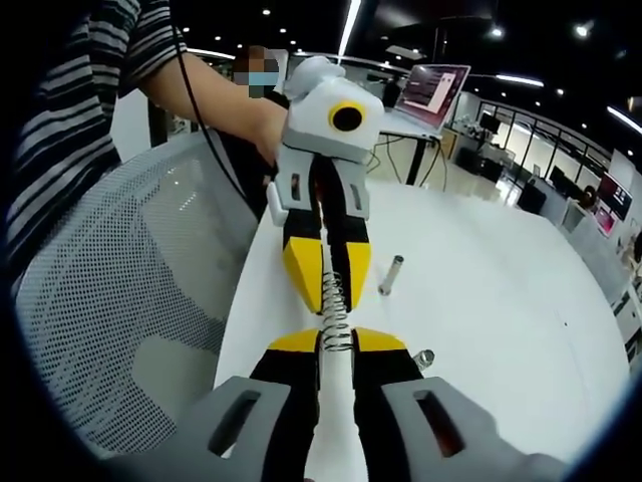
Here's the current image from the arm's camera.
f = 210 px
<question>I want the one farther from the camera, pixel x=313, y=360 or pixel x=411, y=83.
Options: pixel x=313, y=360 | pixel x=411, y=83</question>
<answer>pixel x=411, y=83</answer>
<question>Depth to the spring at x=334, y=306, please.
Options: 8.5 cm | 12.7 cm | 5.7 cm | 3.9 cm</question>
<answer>12.7 cm</answer>
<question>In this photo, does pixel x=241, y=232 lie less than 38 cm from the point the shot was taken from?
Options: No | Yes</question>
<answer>Yes</answer>
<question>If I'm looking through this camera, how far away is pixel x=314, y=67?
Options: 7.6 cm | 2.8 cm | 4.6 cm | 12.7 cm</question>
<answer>12.7 cm</answer>
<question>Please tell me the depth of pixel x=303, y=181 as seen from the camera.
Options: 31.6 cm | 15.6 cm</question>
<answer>15.6 cm</answer>
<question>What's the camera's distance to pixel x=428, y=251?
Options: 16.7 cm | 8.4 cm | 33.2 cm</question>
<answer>33.2 cm</answer>
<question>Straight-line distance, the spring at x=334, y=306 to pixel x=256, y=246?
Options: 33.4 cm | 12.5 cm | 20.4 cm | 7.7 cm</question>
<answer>20.4 cm</answer>
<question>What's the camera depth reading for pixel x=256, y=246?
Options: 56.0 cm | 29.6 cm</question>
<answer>29.6 cm</answer>
